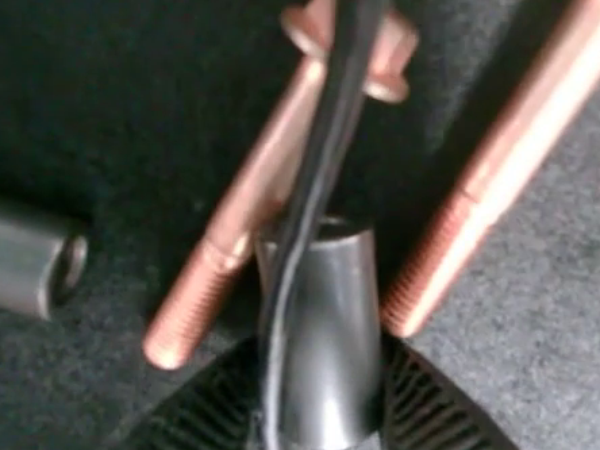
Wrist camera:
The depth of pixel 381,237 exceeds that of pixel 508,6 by 0.8 inches.
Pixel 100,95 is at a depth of 4.5 inches.
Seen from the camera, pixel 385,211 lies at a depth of 4.6 inches.
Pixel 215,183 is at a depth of 4.6 inches.
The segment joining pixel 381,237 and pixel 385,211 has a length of 0.2 inches.
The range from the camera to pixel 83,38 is 4.3 inches.
